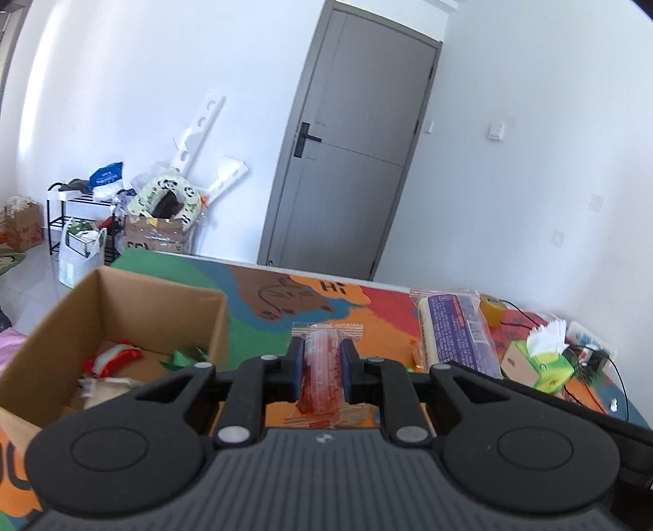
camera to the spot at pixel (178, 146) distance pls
155 centimetres

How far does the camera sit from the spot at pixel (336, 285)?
62 centimetres

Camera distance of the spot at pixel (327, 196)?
197 centimetres

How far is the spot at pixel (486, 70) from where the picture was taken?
117 centimetres

